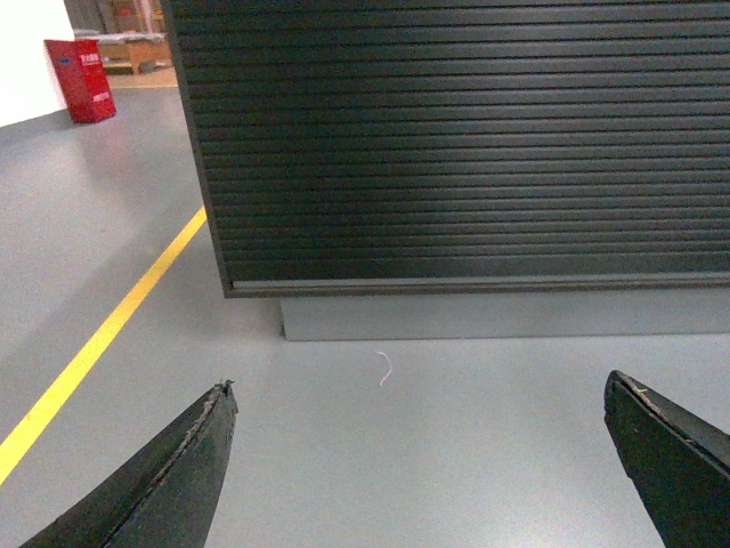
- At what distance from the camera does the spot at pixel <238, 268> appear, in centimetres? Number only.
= 89.6
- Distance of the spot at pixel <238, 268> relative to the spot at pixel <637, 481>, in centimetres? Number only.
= 87.2
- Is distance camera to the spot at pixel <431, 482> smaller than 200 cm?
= Yes.
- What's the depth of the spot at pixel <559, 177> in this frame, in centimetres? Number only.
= 79.5
